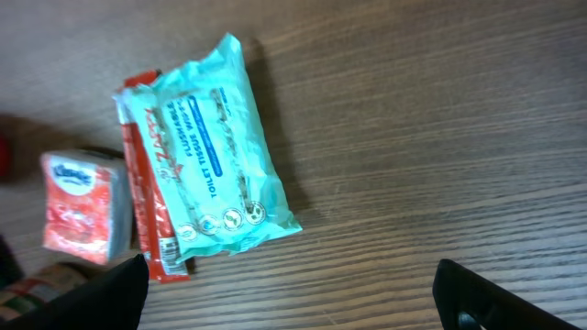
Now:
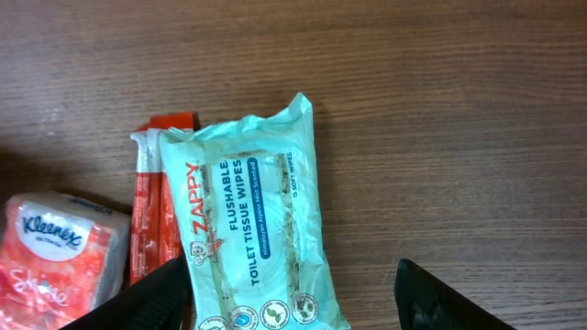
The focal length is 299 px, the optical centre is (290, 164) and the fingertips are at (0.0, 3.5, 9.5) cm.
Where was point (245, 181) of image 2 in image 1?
[189, 115]
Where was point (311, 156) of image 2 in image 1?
[244, 87]
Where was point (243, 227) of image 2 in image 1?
[197, 153]
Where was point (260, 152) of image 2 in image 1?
[197, 90]
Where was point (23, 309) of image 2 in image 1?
[69, 231]
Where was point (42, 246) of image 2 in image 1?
[69, 186]
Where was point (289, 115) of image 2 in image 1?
[220, 55]
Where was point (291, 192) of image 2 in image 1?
[228, 120]
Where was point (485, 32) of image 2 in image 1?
out of view
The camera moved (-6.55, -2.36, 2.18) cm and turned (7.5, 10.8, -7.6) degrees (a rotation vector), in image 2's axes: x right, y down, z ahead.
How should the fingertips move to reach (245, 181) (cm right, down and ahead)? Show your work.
Same point in image 1: (189, 115)
Lens distortion: small
Corrected for the turn = (189, 115) rotated by (-7.5, -10.8, 7.6) degrees = (129, 134)
Shift in x = 129 − 245 = -116 px
Pixels from centre = 129 − 290 = -161 px
Depth = (focal length × move right − pixels from centre × move ahead) / shift = (299 × (-6.55) − (-161) × 2.18) / (-116) = (-1958.45 − (-350.98)) / (-116) = -1607.47 / (-116) = 13.9 cm
Right of the camera = (x − centre x) × depth / focal length = (245 − 290) × 13.9 / 299 = -2.1 cm
Down from the camera = (y − centre y) × depth / focal length = (181 − 164) × 13.9 / 299 = 0.8 cm
Offset = (right, down, depth) − fingertips = (-2.1, 0.8, 13.9) − (0.0, 3.5, 9.5) = (-2.1, -2.7, 4.4) cm
Would closing now pinch that exact spot? no
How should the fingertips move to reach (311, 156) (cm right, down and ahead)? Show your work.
Same point in image 1: (244, 87)
Lens distortion: small
Corrected for the turn = (244, 87) rotated by (-7.5, -10.8, 7.6) degrees = (194, 116)
Shift in x = 194 − 311 = -117 px
Pixels from centre = 194 − 290 = -96 px
Depth = (focal length × move right − pixels from centre × move ahead) / shift = (299 × (-6.55) − (-96) × 2.18) / (-117) = (-1958.45 − (-209.28)) / (-117) = -1749.17 / (-117) = 15.0 cm
Right of the camera = (x − centre x) × depth / focal length = (311 − 290) × 15.0 / 299 = 1.1 cm
Down from the camera = (y − centre y) × depth / focal length = (156 − 164) × 15.0 / 299 = -0.4 cm
Offset = (right, down, depth) − fingertips = (1.1, -0.4, 15.0) − (0.0, 3.5, 9.5) = (1.1, -3.9, 5.5) cm
Would closing now pinch that exact spot? no
